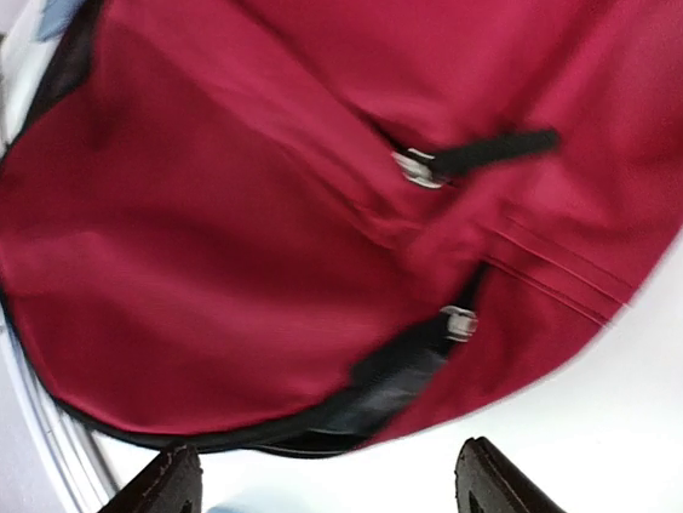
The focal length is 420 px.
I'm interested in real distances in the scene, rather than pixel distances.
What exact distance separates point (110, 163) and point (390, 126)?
16.8 cm

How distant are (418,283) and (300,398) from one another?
64 mm

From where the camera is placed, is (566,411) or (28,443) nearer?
(566,411)

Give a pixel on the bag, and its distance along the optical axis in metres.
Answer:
[257,201], 0.190 metres

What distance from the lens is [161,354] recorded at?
166 mm

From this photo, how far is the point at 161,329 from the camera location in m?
0.171

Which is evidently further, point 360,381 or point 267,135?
point 267,135

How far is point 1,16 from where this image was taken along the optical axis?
405mm

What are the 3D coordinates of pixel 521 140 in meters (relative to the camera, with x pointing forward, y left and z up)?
(0.135, -0.064, 0.041)

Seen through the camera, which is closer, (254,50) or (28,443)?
(254,50)

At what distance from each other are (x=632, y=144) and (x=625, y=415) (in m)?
0.114

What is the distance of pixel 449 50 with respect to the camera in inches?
5.33

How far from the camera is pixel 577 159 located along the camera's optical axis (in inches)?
5.40

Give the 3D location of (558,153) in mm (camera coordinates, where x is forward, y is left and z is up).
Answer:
(139, -81, 38)

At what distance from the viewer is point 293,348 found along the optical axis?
159 millimetres

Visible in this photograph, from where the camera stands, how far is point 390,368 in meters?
0.147

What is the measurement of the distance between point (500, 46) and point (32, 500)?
56.2cm

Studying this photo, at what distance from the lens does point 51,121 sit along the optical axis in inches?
8.88
